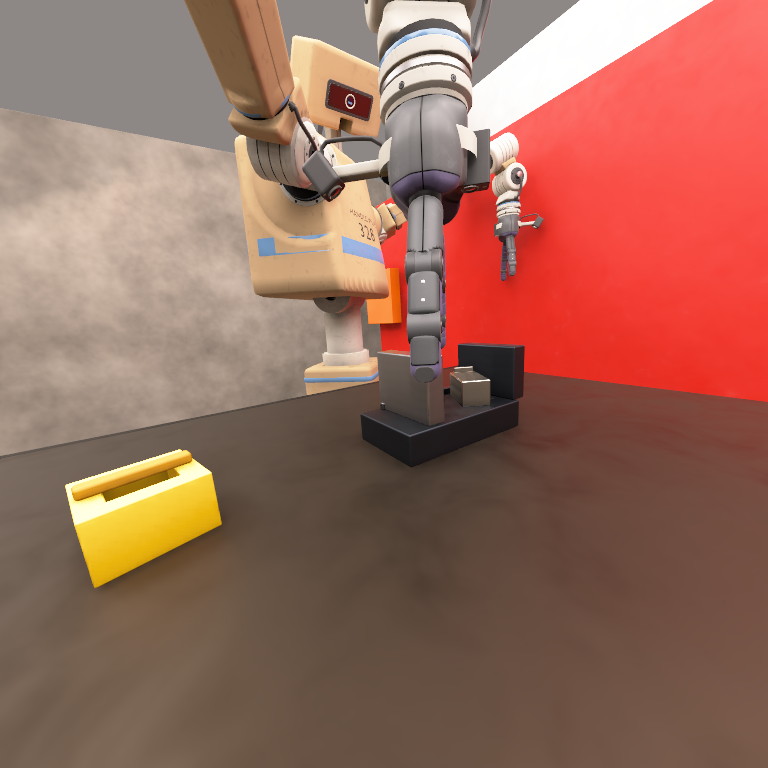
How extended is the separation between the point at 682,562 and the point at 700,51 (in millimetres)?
923

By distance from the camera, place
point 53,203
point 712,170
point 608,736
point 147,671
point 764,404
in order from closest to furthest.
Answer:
point 608,736
point 147,671
point 764,404
point 712,170
point 53,203

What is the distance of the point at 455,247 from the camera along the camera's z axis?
1.129 meters

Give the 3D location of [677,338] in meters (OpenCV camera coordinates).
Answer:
(0.623, -0.097, 0.669)

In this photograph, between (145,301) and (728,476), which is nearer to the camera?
(728,476)

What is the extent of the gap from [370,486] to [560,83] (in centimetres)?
126.9

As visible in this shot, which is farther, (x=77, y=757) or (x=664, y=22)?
(x=664, y=22)

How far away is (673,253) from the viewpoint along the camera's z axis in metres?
0.652

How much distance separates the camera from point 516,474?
231 millimetres

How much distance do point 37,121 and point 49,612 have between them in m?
2.540

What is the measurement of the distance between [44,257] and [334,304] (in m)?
1.923

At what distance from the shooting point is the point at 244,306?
7.187 ft

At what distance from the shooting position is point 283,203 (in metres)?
0.610

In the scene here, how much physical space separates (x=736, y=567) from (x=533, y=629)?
0.103 metres

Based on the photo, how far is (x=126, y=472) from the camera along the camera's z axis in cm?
17.9

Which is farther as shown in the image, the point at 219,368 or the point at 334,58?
the point at 219,368

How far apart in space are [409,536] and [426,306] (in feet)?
0.411

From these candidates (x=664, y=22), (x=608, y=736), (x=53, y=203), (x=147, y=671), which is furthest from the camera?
(x=53, y=203)

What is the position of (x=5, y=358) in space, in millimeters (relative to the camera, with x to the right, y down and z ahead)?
(-1943, -131, 1619)

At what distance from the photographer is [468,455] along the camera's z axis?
266 millimetres

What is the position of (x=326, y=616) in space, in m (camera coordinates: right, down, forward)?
(-0.024, 0.097, 0.131)

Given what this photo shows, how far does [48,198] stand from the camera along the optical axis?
5.316 ft

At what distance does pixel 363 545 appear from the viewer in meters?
0.170
